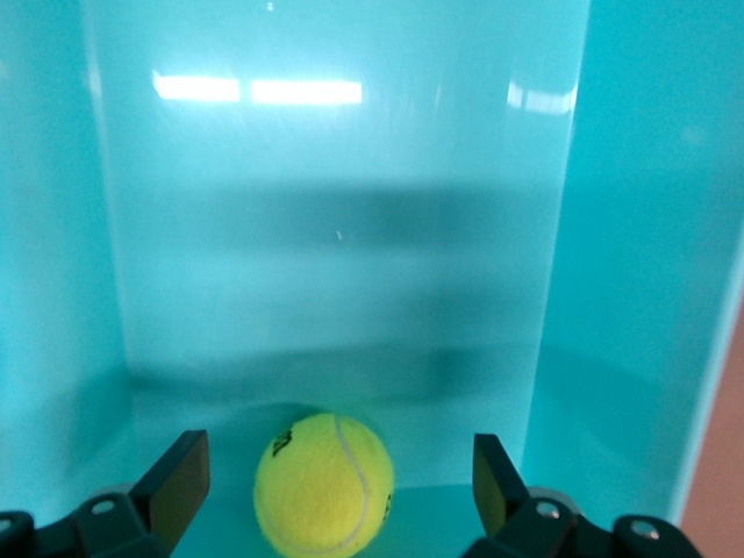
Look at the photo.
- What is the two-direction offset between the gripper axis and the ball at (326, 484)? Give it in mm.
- Go 10 mm to the left and 32 mm down.
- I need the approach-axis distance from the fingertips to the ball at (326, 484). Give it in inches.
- About 1.1 in.
